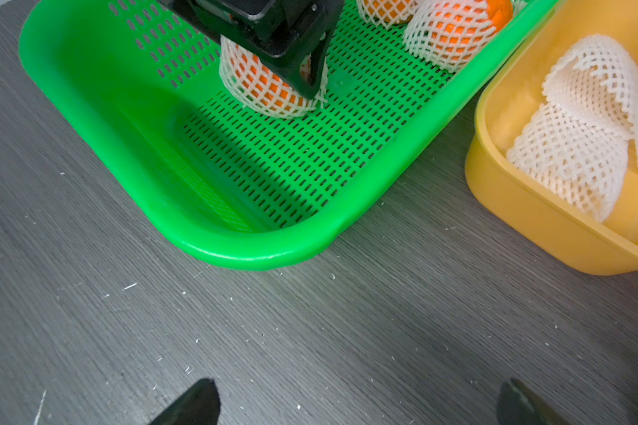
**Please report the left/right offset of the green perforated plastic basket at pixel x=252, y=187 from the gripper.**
3.8 inches to the left

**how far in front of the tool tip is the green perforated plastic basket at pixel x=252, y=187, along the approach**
6.8 inches

